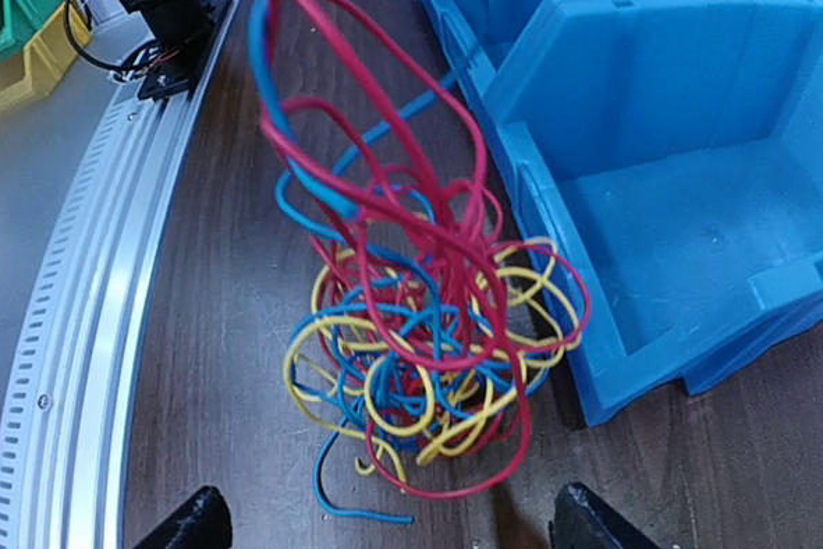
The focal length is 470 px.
So is the blue bin near (642,82) left of the fingers, or right of them? Easy: right.
In the wrist camera image, does the gripper need to move up or down to point straight at the blue bin near (642,82)? Go up.
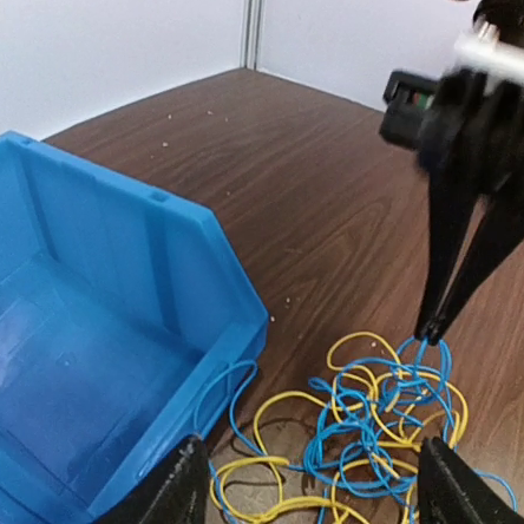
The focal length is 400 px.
So is the blue bin near (90,296) left of the fingers, or right of them? Easy: left.
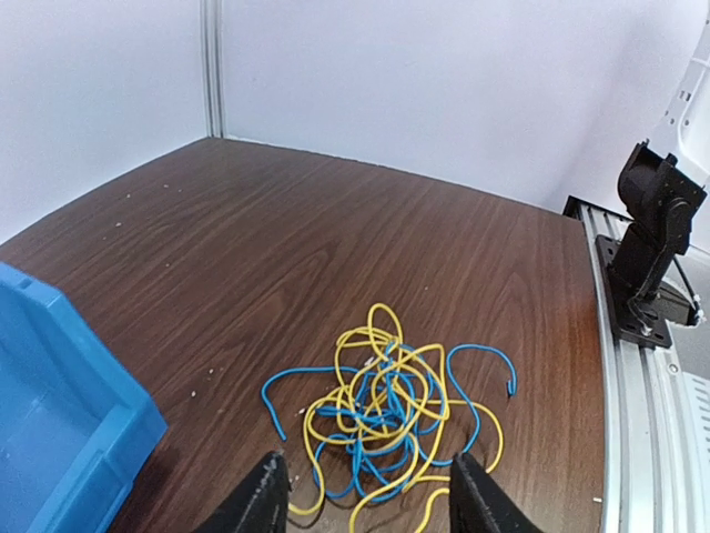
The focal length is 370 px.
So is the blue bin near (80,424) left of the fingers, or right of them? Easy: left.
